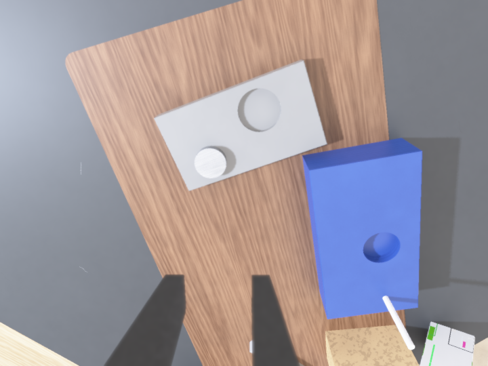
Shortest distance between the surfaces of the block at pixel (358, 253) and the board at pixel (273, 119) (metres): 0.007
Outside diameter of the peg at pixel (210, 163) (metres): 0.025
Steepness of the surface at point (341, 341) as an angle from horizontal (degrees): 90
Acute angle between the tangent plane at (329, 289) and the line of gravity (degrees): 90
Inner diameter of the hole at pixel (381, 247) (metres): 0.030
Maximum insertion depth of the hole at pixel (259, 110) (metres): 0.004
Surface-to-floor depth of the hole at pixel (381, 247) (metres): 0.009
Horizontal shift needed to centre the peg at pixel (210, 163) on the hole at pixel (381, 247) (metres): 0.156
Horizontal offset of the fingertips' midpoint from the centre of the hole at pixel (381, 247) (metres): 0.144
